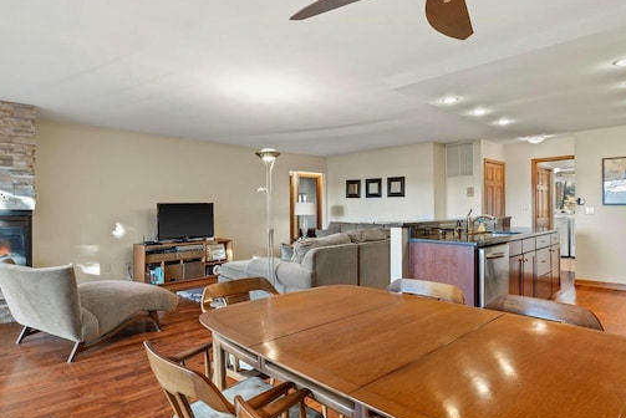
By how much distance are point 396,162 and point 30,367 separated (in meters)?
6.49

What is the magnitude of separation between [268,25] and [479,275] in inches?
113

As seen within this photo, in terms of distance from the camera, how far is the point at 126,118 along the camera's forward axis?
4.97 m

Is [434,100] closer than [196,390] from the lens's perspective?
No

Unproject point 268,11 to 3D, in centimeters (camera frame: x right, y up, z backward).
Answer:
(-28, 122, -235)

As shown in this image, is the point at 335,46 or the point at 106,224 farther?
the point at 106,224

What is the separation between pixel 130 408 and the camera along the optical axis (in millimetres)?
2349

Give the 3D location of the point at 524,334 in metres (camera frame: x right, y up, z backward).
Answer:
(0.79, -0.47, -1.46)

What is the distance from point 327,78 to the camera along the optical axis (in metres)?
3.57

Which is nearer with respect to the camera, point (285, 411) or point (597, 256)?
point (285, 411)

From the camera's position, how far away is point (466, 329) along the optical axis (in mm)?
1518

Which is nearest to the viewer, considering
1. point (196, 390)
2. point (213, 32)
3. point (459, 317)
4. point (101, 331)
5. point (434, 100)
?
point (196, 390)

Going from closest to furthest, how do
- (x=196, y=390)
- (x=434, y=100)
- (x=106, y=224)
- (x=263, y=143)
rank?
1. (x=196, y=390)
2. (x=434, y=100)
3. (x=106, y=224)
4. (x=263, y=143)

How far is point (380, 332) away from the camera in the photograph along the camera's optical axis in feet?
4.87

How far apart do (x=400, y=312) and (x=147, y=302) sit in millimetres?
2866

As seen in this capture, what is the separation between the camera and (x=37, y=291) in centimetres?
298

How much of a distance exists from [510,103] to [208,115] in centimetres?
355

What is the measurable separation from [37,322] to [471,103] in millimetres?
4756

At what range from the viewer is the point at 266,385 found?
5.44 ft

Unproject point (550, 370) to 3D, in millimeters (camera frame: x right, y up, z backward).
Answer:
(699, -475, -1145)

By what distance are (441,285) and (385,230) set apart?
3.08 m

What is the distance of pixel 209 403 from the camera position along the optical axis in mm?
1070

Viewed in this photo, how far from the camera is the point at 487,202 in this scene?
6.94 metres
